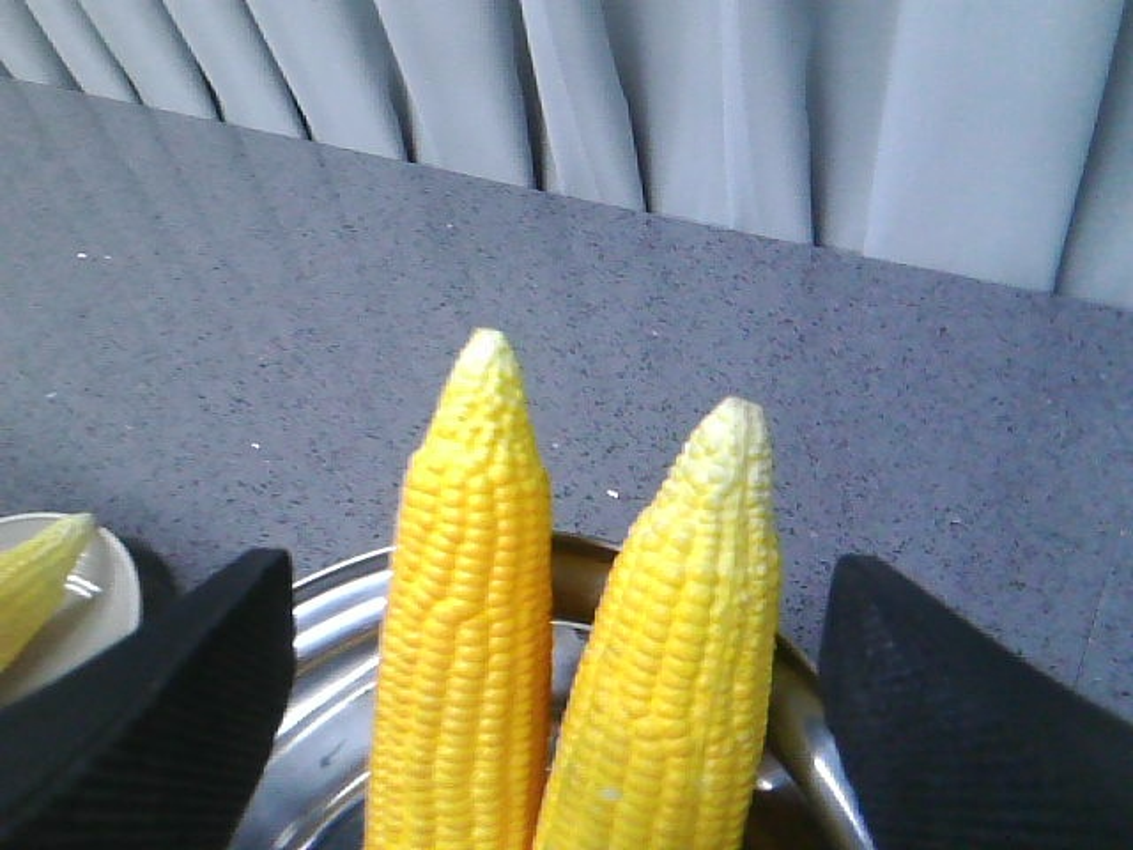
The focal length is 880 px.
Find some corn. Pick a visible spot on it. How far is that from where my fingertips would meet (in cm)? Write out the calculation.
Where the fingertips would meet: pixel (559, 625), depth ≈ 12.0 cm
Corn: pixel (666, 709), depth ≈ 19.2 cm
Ahead = object depth − fingertip depth = 19.2 − 12.0 = 7.2 cm
Right of the fingertips ≈ 2.3 cm
Down from the fingertips ≈ 3.6 cm
Total distance = √(ahead² + right² + down²) = √(7.2² + 2.3² + 3.6²) = 8.4 cm
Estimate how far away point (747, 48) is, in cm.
44.6
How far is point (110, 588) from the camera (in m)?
0.440
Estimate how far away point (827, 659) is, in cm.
12.4
